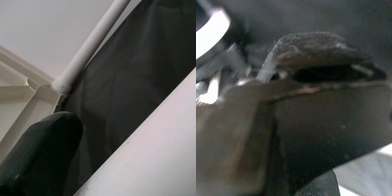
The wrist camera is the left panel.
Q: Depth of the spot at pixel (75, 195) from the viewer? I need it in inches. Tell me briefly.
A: From the viewpoint of this photo, the spot at pixel (75, 195) is 3 inches away.
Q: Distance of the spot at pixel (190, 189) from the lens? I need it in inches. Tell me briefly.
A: The camera sees the spot at pixel (190, 189) at a depth of 2 inches.
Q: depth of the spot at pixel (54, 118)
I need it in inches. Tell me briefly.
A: In this image, the depth of the spot at pixel (54, 118) is roughly 3 inches.
